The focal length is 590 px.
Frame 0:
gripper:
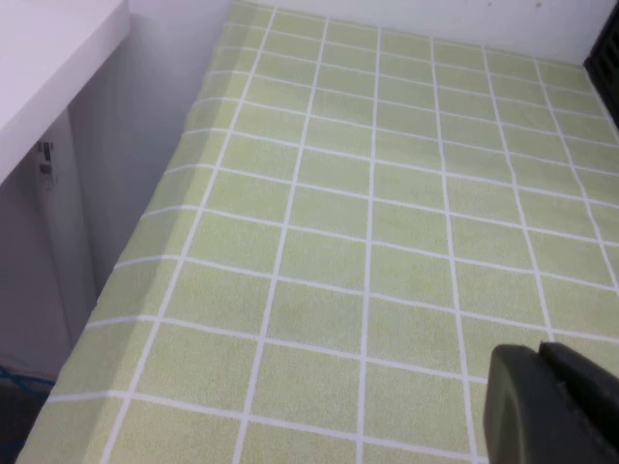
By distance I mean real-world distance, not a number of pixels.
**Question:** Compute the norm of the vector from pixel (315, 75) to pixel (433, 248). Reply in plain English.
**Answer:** ~0.195m

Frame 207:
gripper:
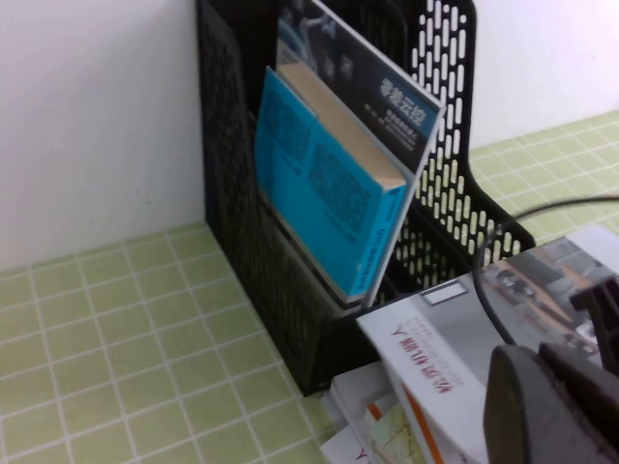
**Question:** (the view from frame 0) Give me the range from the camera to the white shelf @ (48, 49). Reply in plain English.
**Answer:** 0.420m, roughly.

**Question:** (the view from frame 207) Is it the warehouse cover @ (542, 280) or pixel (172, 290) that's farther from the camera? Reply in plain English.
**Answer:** Pixel (172, 290), by depth.

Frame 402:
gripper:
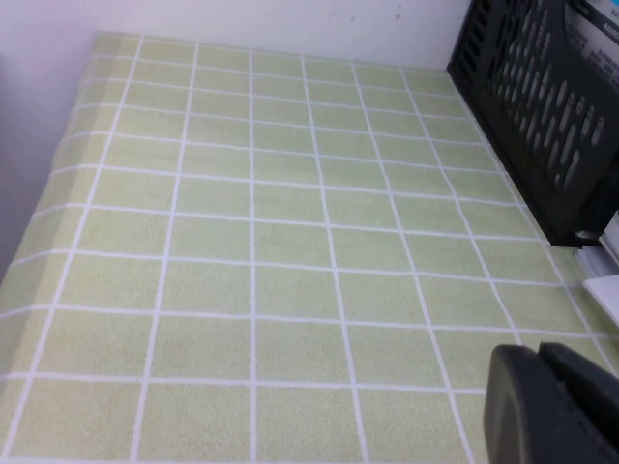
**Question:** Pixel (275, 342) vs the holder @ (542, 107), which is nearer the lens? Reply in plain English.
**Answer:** Going with pixel (275, 342).

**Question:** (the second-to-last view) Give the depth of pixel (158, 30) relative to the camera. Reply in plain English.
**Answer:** It's about 0.541m away.

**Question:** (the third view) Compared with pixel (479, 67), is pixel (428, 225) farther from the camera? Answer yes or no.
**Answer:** No

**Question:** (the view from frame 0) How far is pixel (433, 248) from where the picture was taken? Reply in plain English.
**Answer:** Depth: 0.340m.

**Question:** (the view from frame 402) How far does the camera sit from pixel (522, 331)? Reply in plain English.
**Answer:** Depth: 0.333m.

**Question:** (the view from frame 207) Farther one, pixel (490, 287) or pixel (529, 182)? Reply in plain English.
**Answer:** Looks like pixel (529, 182).

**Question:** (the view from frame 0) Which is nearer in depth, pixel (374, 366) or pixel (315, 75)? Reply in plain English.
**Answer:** Pretty sure it's pixel (374, 366).

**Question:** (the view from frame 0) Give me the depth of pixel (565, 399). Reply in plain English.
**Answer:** Somewhere near 0.091m.

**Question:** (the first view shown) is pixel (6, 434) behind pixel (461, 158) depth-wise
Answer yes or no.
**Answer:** Yes

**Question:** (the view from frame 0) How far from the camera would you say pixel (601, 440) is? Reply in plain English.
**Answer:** 0.081m.

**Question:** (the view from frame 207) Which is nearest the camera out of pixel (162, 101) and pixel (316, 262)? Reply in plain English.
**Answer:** Going with pixel (316, 262).

